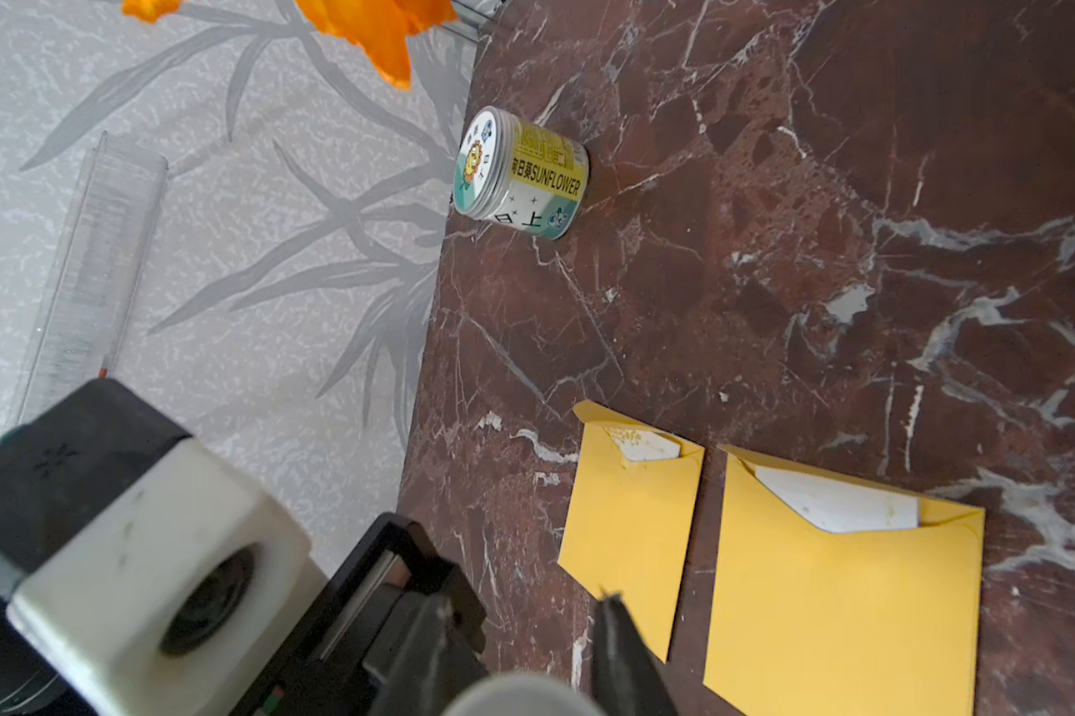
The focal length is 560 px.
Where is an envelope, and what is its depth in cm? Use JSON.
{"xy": [841, 654], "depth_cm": 22.8}
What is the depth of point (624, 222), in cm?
41.0
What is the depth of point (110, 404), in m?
0.096
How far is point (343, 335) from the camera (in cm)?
73.0
